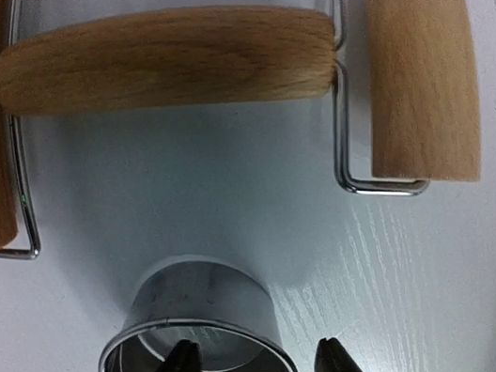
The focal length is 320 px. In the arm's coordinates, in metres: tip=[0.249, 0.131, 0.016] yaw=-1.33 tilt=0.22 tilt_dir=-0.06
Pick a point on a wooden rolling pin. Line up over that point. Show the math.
Wooden rolling pin: pixel (163, 56)
Going straight down, the gripper lands at: (266, 338)
Error right in the image ≈ -0.024 m
Error up in the image ≈ 0.085 m
Image right, in the arm's axes = (cos(yaw), sin(yaw)) = (cos(-1.33), sin(-1.33)) = (0.238, -0.971)
Image up, in the arm's axes = (-sin(yaw), cos(yaw)) = (0.971, 0.238)
Move = error right × image right + error up × image up = -0.024 × (0.238, -0.971) + 0.085 × (0.971, 0.238) = (0.077, 0.044) m
New position = tip + move = (0.249, 0.131) + (0.077, 0.044) = (0.326, 0.175) m
Length of the move = √(0.077² + 0.044²) = 0.089 m
Already lined up (within 0.02 m)? 0.089 ≥ 0.02, so no
